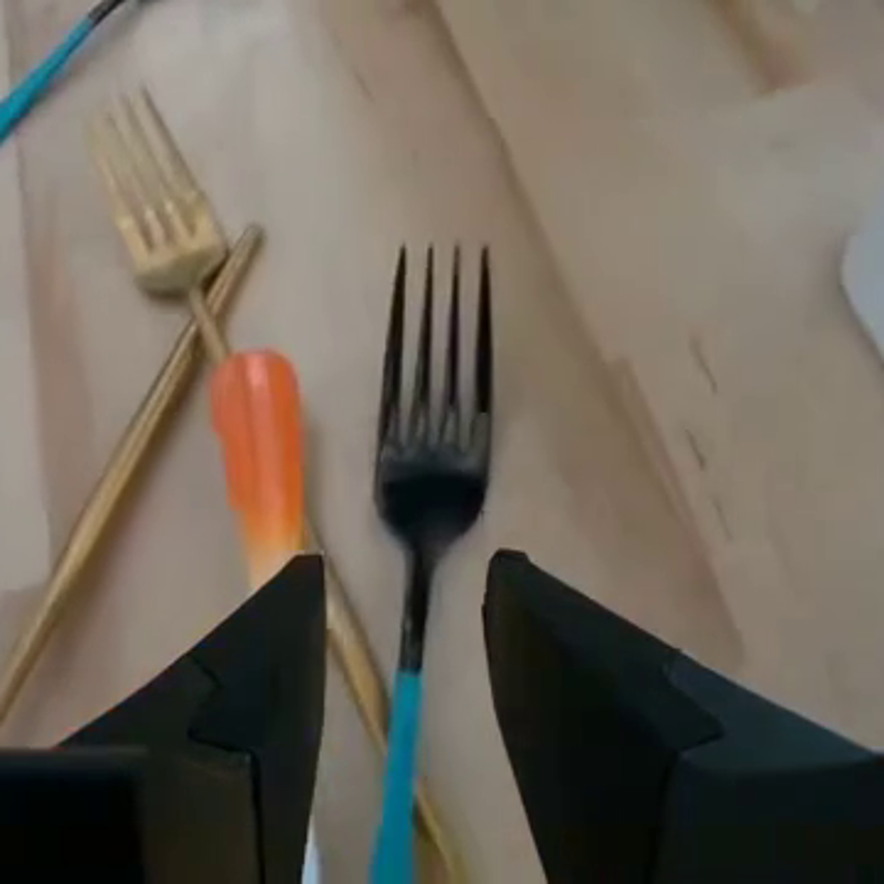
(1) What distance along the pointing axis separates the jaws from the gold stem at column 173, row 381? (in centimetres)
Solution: Approx. 9.7 centimetres.
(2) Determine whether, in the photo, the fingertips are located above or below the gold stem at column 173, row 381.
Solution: In the photo, the fingertips are below the gold stem at column 173, row 381.
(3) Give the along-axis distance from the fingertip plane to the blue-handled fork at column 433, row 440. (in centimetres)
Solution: 7.6 centimetres along the approach axis.
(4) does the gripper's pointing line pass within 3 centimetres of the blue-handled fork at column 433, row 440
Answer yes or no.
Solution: yes
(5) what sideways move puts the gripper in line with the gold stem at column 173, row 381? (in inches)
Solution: My estimate is 2.0 inches to the left.
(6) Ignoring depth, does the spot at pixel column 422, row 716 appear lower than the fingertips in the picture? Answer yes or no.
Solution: Yes.
